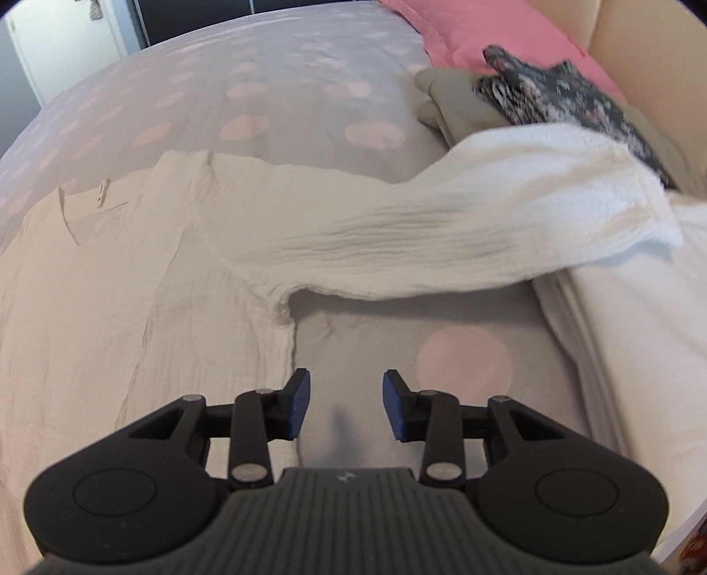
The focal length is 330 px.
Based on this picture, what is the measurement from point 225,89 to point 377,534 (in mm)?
657

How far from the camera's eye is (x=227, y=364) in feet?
0.757

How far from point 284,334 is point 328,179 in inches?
6.99

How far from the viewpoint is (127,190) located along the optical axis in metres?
0.347

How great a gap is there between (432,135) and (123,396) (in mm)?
438

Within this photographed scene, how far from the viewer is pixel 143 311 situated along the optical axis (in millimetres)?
252

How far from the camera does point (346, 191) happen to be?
0.322 metres

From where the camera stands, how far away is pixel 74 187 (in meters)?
0.370

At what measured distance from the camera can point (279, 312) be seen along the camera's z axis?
25.2 centimetres

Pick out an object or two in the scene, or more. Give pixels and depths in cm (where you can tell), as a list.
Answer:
- pink pillow [477, 31]: 48.9 cm
- folded olive garment [450, 102]: 31.5 cm
- beige headboard [653, 48]

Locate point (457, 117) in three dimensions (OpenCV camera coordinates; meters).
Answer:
(0.113, -0.189, 0.299)

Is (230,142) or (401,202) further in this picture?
(230,142)

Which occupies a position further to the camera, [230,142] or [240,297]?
[230,142]

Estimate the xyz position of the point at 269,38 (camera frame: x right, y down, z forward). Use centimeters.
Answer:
(-21.9, -70.9, 68.3)

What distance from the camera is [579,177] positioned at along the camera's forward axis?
18.9 centimetres

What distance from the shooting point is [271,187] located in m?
0.328

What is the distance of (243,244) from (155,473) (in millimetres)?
258

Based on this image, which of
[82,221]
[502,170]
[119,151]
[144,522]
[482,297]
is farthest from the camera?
[119,151]
